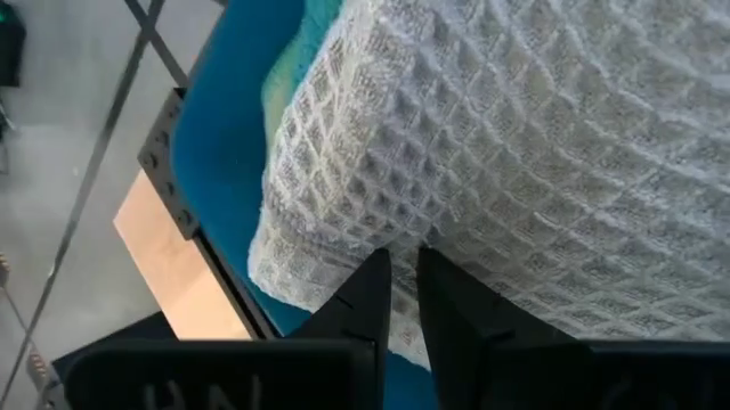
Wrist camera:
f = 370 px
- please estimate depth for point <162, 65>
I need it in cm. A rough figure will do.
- Roughly 160 centimetres.
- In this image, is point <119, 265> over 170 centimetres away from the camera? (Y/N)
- Y.
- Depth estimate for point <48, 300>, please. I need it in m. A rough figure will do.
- Maybe 2.94 metres.
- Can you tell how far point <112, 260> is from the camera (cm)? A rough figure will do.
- Roughly 223 centimetres from the viewpoint.
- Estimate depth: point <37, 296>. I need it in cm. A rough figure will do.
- I'd estimate 301 centimetres.
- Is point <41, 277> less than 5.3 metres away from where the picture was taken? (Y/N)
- Y.
